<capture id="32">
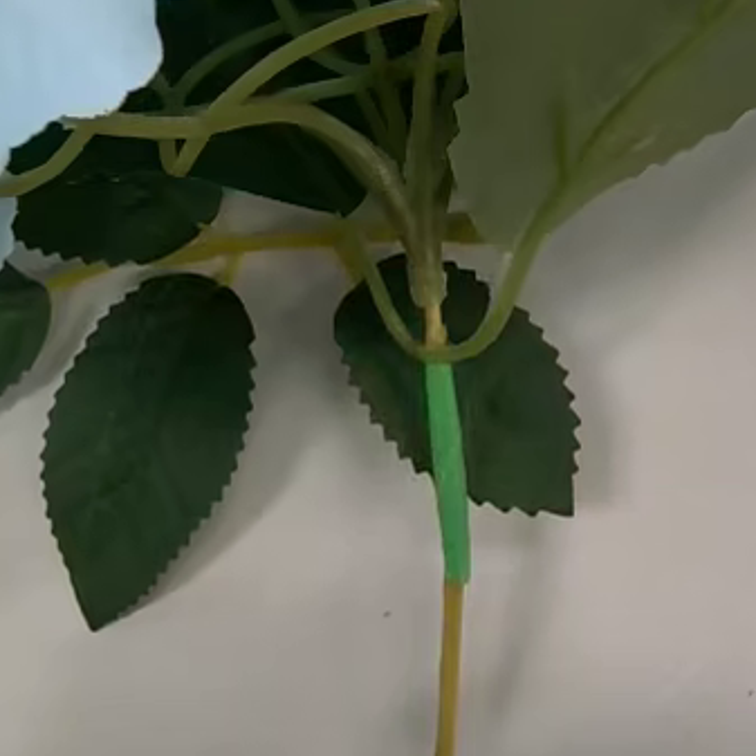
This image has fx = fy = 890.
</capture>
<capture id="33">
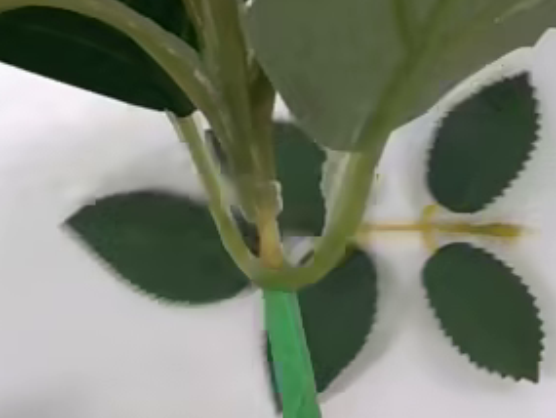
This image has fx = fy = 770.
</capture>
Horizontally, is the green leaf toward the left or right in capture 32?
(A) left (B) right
A
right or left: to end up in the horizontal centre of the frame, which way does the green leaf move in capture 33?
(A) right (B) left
B
